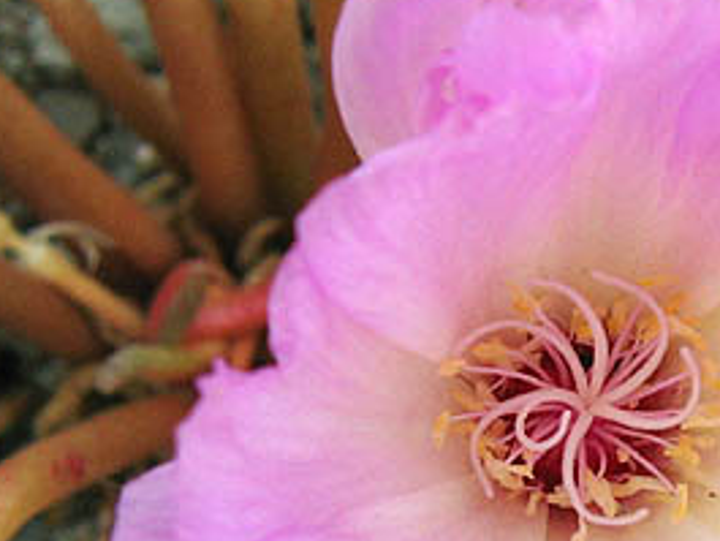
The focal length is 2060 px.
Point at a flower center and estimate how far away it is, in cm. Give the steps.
Pixel: (582, 403)
Edges: (441, 371), (718, 422)
Span in the image = sqrt((718 - 441)^2 + (422 - 371)^2) = 282 px
Real span: about 1.5 cm
Distance from the camera = focal length * real span / span in the image = 2060 * 1.5 / 282 = 11.0 cm
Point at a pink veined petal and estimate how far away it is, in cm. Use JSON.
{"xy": [609, 180], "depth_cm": 10.1}
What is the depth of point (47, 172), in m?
0.126
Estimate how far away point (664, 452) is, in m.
0.111
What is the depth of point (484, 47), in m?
0.087
